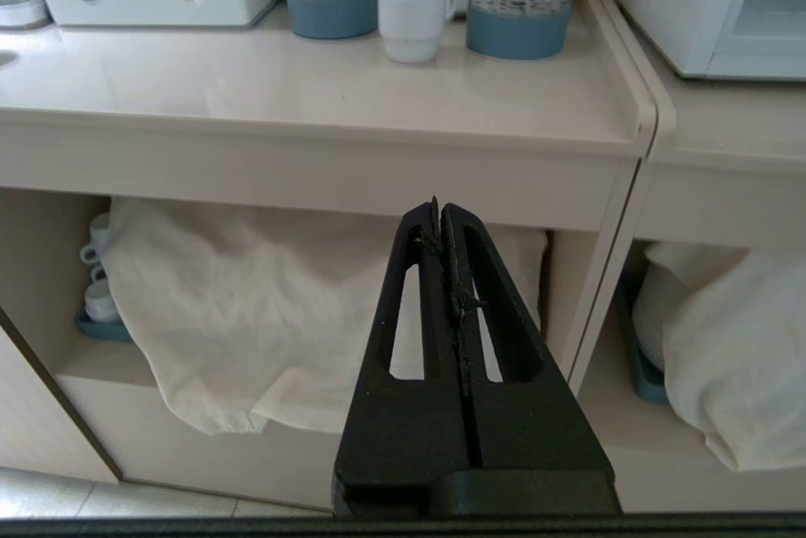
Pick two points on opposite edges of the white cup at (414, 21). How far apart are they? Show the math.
Real size ≈ 7.4 cm
Edge pixels: (378, 21), (448, 21)
Apparent size = 448 - 378 = 70 px
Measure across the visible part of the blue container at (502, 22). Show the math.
Real size ≈ 11.0 cm
Edge pixels: (467, 22), (567, 22)
Apparent size = 567 - 467 = 100 px
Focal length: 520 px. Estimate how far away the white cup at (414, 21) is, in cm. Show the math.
Distance from the camera = focal length × real size / apparent size = 520 × 7.4 / 70 = 55.0 cm
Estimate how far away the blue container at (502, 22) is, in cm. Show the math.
Distance from the camera = focal length × real size / apparent size = 520 × 11.0 / 100 = 57.2 cm
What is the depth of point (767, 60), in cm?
49.8
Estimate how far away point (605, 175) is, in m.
0.47
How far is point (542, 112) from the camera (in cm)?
48.3
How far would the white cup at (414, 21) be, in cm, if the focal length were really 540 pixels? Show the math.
Distance from the camera = focal length × real size / apparent size = 540 × 7.4 / 70 = 57.1 cm
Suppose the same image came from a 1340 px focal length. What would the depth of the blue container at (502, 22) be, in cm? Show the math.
Distance from the camera = focal length × real size / apparent size = 1340 × 11.0 / 100 = 147.4 cm
